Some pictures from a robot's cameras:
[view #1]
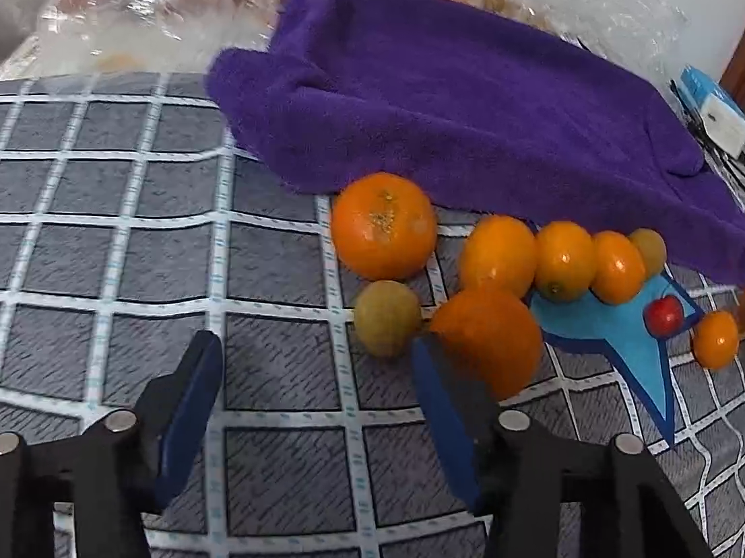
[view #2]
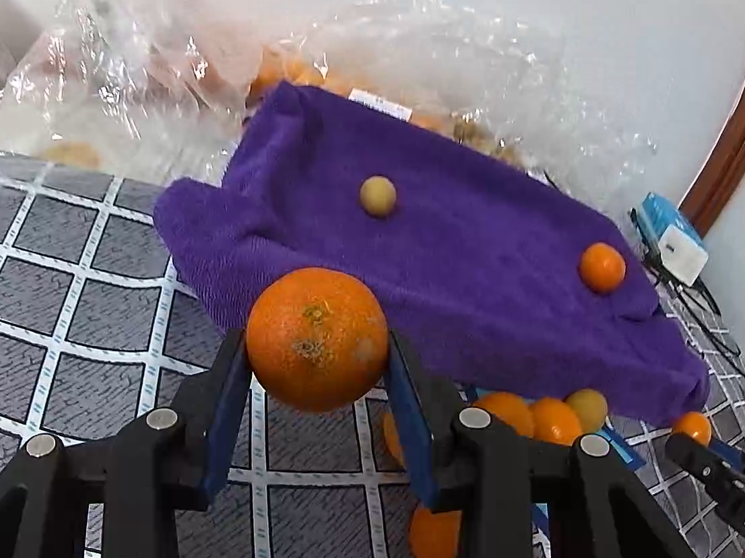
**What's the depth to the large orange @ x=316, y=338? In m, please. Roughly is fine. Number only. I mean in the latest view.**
0.10

